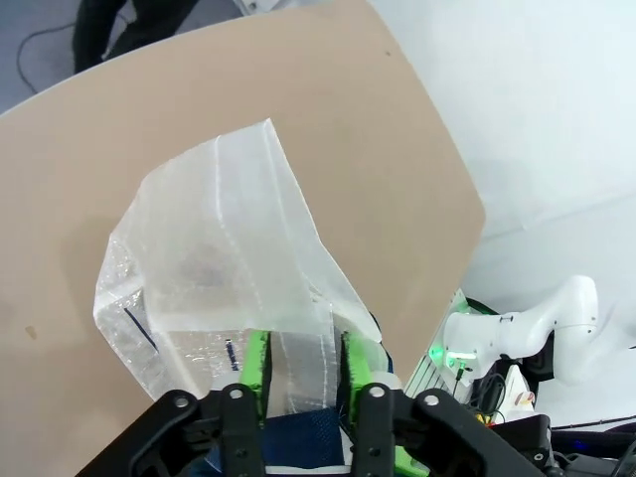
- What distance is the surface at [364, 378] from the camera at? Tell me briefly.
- The estimated depth of the surface at [364, 378] from the camera is 108 millimeters.
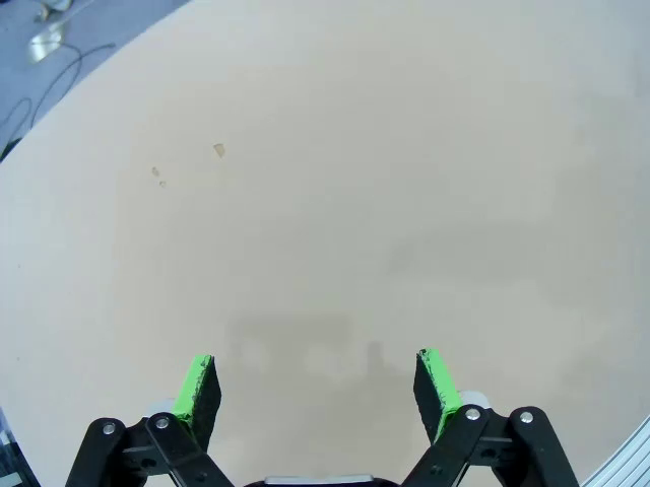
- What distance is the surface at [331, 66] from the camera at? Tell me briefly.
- The estimated depth of the surface at [331, 66] from the camera is 278 millimeters.
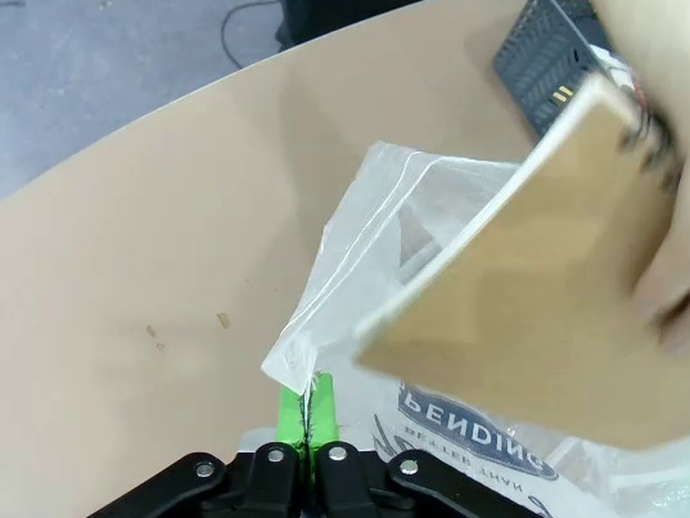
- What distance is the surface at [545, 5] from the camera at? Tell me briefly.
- The estimated depth of the surface at [545, 5] from the camera is 280 millimeters.
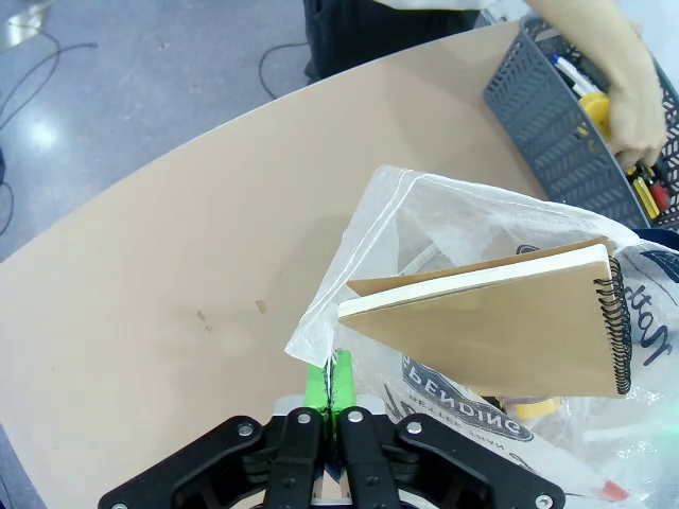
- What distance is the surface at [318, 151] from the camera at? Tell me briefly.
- The estimated depth of the surface at [318, 151] from the camera is 390 millimeters.
